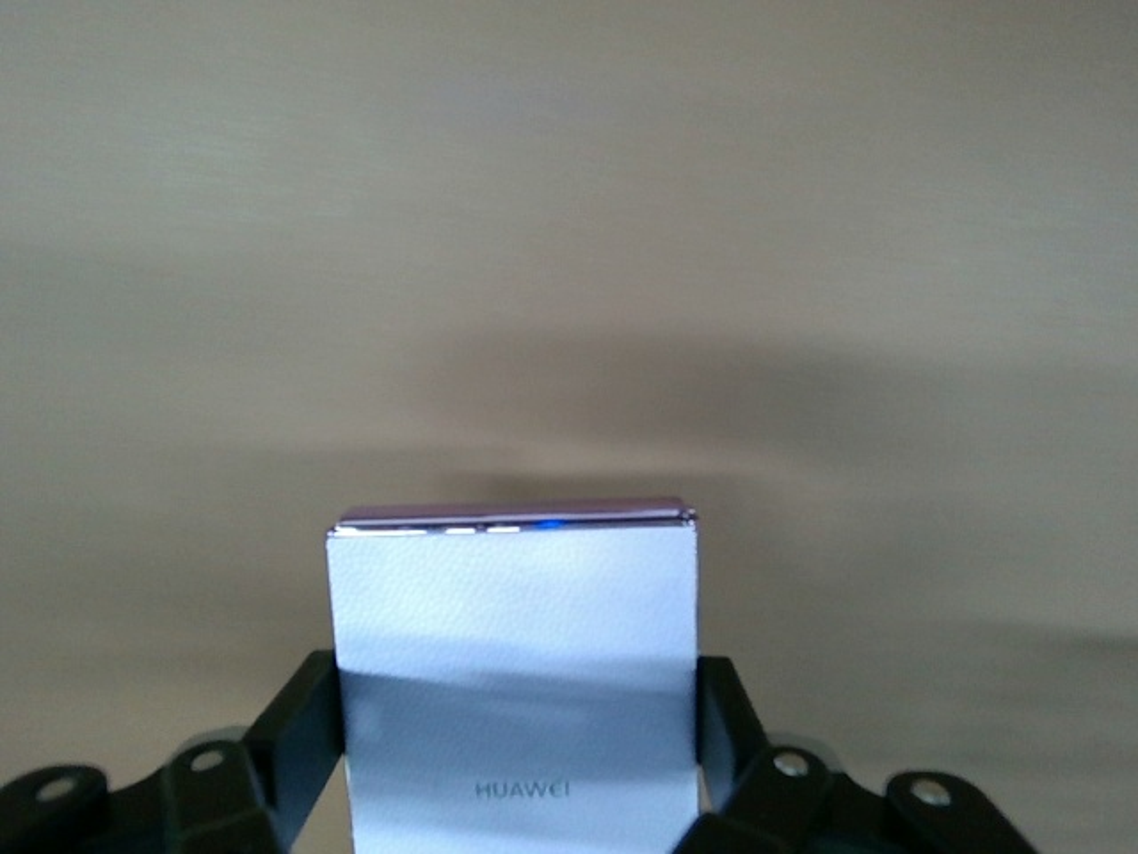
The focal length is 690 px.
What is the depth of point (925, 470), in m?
0.212
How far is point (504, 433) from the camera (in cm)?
20.7
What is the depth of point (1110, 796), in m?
0.235
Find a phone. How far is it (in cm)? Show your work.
Pixel: (516, 641)
Edge pixels: (341, 678), (695, 675)
Span in the image = sqrt((695 - 341)^2 + (678 - 675)^2) = 354 px
Real span: about 7.3 cm
Distance from the camera = focal length * real span / span in the image = 690 * 7.3 / 354 = 14.2 cm
